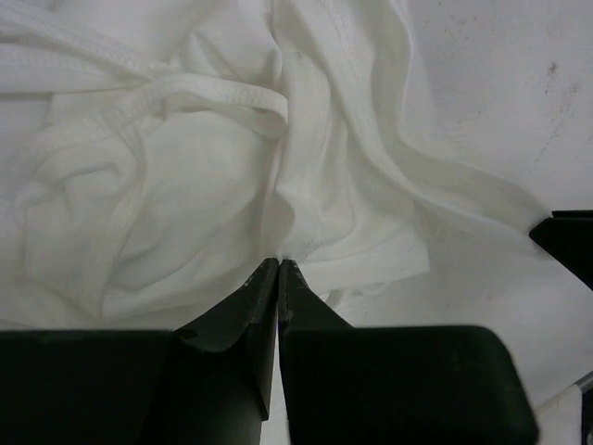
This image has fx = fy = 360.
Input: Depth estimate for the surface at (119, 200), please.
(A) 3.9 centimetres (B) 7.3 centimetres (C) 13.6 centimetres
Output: C
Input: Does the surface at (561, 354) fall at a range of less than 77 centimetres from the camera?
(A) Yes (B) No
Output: A
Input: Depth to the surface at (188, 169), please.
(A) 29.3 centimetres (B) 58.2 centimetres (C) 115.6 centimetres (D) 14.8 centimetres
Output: D
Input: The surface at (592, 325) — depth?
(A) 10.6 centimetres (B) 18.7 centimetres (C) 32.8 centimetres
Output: C
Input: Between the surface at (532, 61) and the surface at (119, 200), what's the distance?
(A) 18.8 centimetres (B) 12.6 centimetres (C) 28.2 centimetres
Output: C
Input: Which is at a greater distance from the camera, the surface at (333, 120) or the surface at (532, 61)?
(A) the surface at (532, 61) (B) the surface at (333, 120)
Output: A
